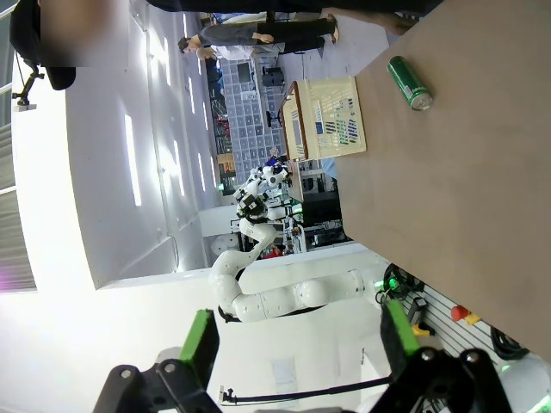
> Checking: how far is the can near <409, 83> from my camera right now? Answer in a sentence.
The depth of the can near <409, 83> is 55 centimeters.
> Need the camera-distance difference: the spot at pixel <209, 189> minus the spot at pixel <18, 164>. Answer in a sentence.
The extra depth of the spot at pixel <209, 189> over the spot at pixel <18, 164> is 444 centimeters.
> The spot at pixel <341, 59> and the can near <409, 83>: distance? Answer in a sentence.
The vector from the spot at pixel <341, 59> to the can near <409, 83> has a length of 300 centimeters.
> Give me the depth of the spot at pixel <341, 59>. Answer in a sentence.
From the lens, the spot at pixel <341, 59> is about 313 centimeters away.
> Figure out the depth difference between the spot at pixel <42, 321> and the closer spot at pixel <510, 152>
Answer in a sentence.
The spot at pixel <42, 321> is more remote from the camera than the spot at pixel <510, 152> by 168 centimeters.
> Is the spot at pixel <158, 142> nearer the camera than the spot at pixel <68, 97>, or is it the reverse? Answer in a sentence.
Looking at the spot at pixel <158, 142> and the spot at pixel <68, 97>, the camera sits closer to the spot at pixel <68, 97>.
